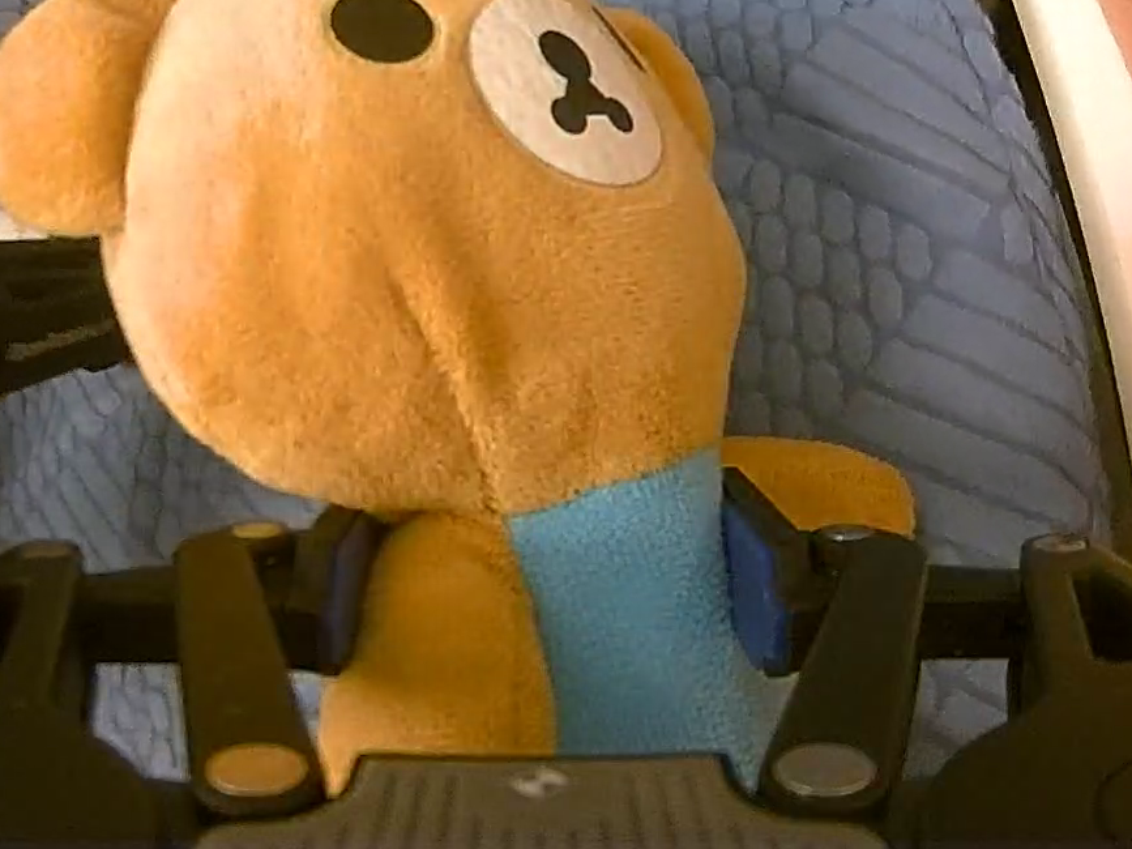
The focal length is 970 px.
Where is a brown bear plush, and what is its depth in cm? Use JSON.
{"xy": [400, 203], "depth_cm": 10.7}
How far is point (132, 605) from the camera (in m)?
0.08
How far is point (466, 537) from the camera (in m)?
0.11
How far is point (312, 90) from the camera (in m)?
0.11
